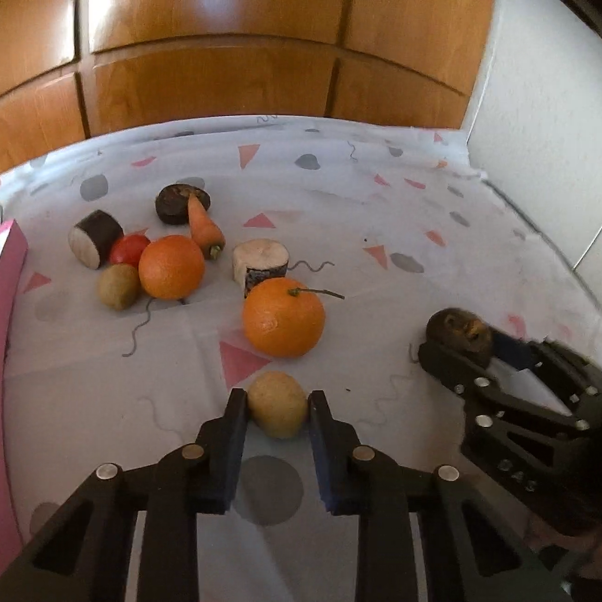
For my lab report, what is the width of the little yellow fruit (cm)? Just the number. 2.9
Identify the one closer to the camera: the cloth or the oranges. oranges
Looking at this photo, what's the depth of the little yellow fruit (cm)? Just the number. 10.9
